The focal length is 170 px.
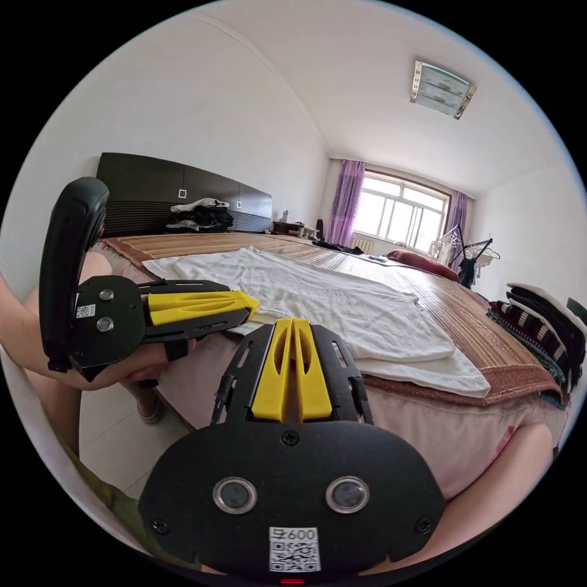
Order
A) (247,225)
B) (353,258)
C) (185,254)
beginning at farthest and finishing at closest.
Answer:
(247,225)
(353,258)
(185,254)

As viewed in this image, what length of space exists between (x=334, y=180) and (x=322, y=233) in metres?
1.535

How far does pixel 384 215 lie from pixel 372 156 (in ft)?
5.105

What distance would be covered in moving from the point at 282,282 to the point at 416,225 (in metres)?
4.844

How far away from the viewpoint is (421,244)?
360.0 centimetres

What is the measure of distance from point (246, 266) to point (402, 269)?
1045 millimetres

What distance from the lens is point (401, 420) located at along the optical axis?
12.8cm

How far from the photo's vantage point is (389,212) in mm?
3751

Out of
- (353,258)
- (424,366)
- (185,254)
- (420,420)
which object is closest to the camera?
(420,420)

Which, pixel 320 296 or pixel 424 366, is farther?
pixel 320 296

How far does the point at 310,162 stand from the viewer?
3017 millimetres

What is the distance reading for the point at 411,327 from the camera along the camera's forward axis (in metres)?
0.282

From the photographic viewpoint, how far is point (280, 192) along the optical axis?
2.639 m

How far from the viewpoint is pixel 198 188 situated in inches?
53.59

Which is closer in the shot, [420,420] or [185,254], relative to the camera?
[420,420]

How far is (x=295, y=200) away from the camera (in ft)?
10.209

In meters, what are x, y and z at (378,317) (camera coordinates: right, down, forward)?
(0.161, 0.031, 0.307)

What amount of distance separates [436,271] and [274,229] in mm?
2444

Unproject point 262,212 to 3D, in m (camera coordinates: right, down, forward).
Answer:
(-0.474, -1.327, 2.365)

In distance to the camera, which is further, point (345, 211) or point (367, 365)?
point (345, 211)

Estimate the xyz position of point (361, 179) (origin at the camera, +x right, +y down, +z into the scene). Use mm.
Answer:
(1737, -3115, 3577)

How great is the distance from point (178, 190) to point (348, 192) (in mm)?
4005

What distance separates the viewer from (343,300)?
1.216 ft
